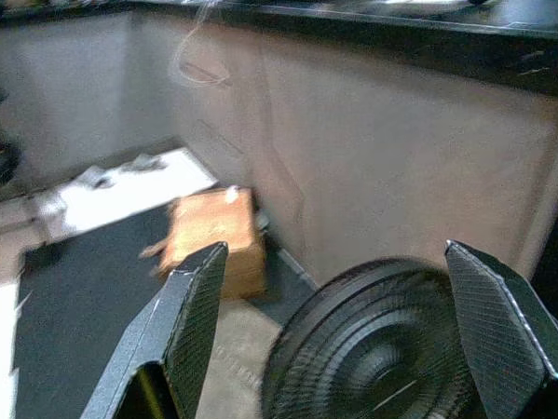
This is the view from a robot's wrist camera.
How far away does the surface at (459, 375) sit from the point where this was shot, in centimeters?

51.2

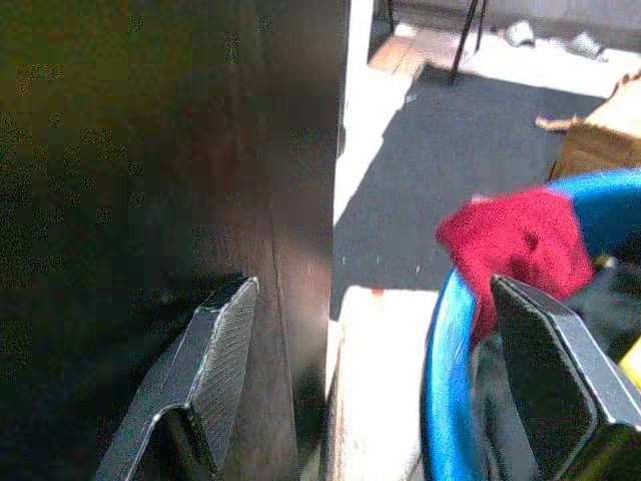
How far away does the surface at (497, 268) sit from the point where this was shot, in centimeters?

16.0

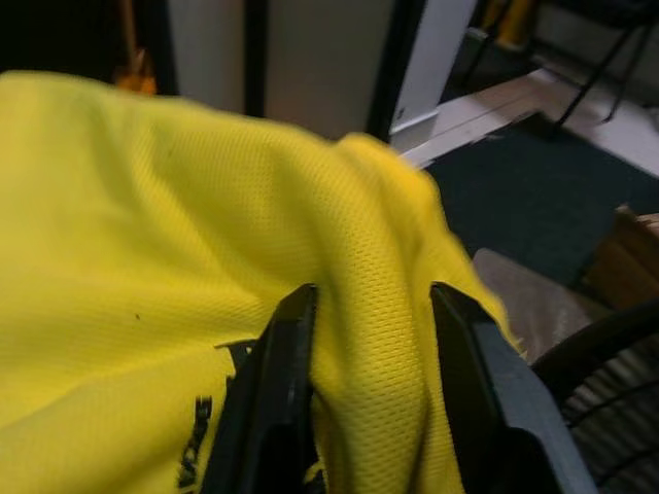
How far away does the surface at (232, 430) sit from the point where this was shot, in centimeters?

6.7

